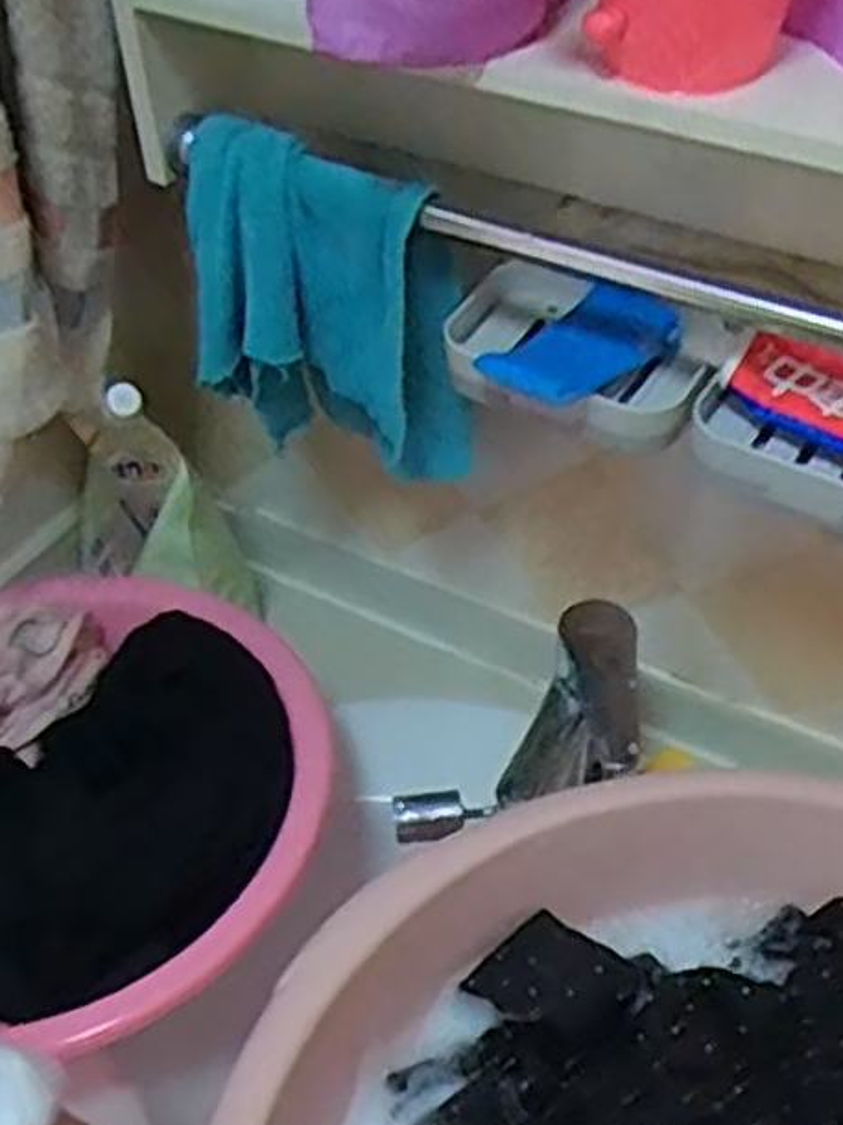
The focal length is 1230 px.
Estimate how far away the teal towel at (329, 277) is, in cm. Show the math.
Endpoints: (275, 127), (277, 445)
Actual span ≈ 16.7 cm
Span in the image = √((277 - 275)² + (445 - 127)²) = 318 px
Distance = focal length × actual span / span in the image = 1230 × 16.7 / 318 = 64.6 cm
